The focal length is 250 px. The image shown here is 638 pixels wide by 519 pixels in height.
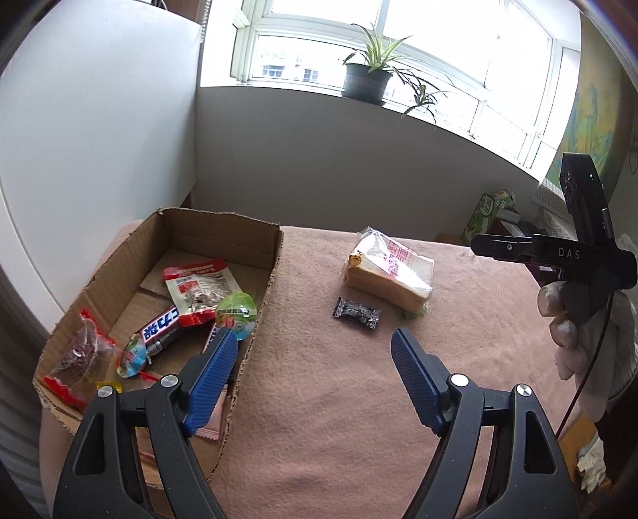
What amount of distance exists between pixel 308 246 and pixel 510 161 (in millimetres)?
1030

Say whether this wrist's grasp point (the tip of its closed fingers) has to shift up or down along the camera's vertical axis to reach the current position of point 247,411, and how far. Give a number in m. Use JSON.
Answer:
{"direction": "down", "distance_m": 0.084}

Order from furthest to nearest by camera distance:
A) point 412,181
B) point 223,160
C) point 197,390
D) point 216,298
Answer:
point 412,181, point 223,160, point 216,298, point 197,390

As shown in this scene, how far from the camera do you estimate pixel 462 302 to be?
0.314 metres

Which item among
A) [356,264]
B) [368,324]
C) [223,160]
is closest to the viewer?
[368,324]

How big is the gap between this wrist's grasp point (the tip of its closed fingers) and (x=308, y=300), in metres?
0.143

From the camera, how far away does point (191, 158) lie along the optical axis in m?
0.614

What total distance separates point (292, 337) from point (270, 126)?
2.039 feet

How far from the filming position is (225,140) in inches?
24.84

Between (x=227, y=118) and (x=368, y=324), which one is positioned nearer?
(x=368, y=324)

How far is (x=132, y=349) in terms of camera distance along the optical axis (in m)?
0.155

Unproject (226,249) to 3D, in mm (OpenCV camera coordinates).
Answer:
(-106, -19, 283)

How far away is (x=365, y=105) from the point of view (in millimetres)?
606

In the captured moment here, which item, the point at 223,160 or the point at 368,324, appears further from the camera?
the point at 223,160

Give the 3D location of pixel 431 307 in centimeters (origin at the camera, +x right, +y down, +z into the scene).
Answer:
(15.5, 5.6, 29.7)

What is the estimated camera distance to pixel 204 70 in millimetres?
490

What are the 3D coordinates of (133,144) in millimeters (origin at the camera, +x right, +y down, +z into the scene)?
(-316, -210, 302)

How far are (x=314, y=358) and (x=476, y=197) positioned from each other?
3.296 ft

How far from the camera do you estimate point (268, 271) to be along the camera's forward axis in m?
0.288

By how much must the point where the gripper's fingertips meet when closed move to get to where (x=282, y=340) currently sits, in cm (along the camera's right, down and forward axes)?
(-3.1, 3.8, 10.0)

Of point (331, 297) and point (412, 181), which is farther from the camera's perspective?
point (412, 181)

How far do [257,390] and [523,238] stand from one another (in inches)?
9.83

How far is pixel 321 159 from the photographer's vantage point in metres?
0.712

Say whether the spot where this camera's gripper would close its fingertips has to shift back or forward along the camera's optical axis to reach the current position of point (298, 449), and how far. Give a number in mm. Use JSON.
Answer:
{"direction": "forward", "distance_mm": 23}

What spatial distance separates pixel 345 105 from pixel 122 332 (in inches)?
28.84

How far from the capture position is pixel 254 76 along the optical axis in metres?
1.068

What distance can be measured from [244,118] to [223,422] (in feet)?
2.338
